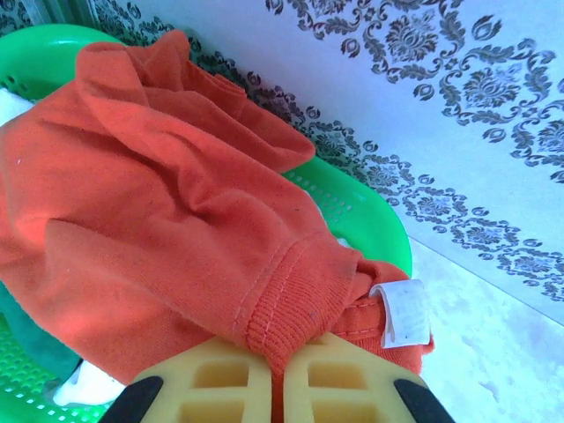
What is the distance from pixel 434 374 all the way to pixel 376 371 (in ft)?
1.174

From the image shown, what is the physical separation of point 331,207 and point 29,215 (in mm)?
236

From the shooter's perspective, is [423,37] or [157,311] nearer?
[157,311]

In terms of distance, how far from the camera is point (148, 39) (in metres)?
0.315

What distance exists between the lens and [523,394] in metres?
0.378

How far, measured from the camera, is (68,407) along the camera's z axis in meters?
0.213

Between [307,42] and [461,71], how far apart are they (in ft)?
0.346

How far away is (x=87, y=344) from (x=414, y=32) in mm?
231

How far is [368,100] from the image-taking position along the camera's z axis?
0.881 feet

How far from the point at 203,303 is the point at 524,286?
0.429 meters

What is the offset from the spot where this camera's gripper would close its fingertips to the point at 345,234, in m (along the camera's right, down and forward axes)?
(0.062, -0.016, 0.219)

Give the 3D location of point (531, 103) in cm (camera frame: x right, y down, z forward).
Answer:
(15.9, -6.9, 21.3)

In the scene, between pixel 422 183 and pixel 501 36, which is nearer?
pixel 501 36

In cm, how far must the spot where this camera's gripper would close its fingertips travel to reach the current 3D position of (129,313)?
4.4

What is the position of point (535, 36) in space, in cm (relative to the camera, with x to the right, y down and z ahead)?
(13.7, -9.4, 18.2)

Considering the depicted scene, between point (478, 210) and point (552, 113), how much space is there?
12.1cm

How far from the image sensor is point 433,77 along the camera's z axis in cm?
22.8

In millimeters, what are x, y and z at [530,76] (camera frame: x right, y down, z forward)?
(148, -81, 200)

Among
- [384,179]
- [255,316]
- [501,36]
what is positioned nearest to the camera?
[255,316]

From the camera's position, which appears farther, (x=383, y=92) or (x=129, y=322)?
(x=383, y=92)

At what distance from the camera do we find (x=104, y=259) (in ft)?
0.314

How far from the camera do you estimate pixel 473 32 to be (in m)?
0.194

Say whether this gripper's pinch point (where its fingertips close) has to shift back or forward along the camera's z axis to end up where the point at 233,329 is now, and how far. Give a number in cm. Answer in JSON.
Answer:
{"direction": "back", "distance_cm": 1.9}

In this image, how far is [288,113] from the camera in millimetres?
322

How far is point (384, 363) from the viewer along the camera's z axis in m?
0.070

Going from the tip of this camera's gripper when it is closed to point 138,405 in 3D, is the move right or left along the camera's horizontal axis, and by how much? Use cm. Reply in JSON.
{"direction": "left", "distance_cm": 2.3}

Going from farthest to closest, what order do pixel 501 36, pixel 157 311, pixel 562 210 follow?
pixel 562 210 → pixel 501 36 → pixel 157 311
